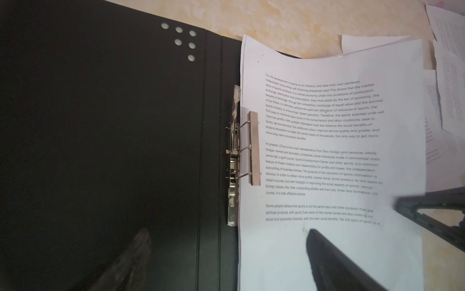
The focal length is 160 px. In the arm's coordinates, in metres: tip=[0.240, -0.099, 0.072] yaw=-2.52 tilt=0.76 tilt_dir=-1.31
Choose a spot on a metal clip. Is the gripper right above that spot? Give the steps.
Metal clip: pixel (241, 151)
Spot straight below the gripper: (203, 219)
Error right in the picture ≈ 0.034 m
Error up in the picture ≈ 0.061 m
Picture right, in the arm's axes = (cos(yaw), sin(yaw)) = (cos(-2.52), sin(-2.52)) = (-0.813, -0.582)
Picture up, in the arm's axes = (-sin(yaw), cos(yaw)) = (0.582, -0.813)
Move = error right * picture right + error up * picture up = 0.034 * (-0.813, -0.582) + 0.061 * (0.582, -0.813) = (0.008, -0.069) m
Goal = tip + move = (0.240, -0.099) + (0.008, -0.069) = (0.248, -0.168) m
Distance to move = sqrt(0.008^2 + (-0.069)^2) = 0.069 m
Lined up (within 0.02 m)? 0.069 >= 0.02, so no
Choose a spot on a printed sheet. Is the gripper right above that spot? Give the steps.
Printed sheet: pixel (327, 164)
Spot straight below the gripper: (203, 219)
Error right in the picture ≈ 0.158 m
Error up in the picture ≈ 0.054 m
Picture right, in the arm's axes = (cos(yaw), sin(yaw)) = (cos(-2.52), sin(-2.52)) = (-0.813, -0.582)
Picture up, in the arm's axes = (-sin(yaw), cos(yaw)) = (0.582, -0.813)
Move = error right * picture right + error up * picture up = 0.158 * (-0.813, -0.582) + 0.054 * (0.582, -0.813) = (-0.097, -0.136) m
Goal = tip + move = (0.240, -0.099) + (-0.097, -0.136) = (0.143, -0.235) m
Distance to move = sqrt((-0.097)^2 + (-0.136)^2) = 0.167 m
Lined up (within 0.02 m)? 0.167 >= 0.02, so no
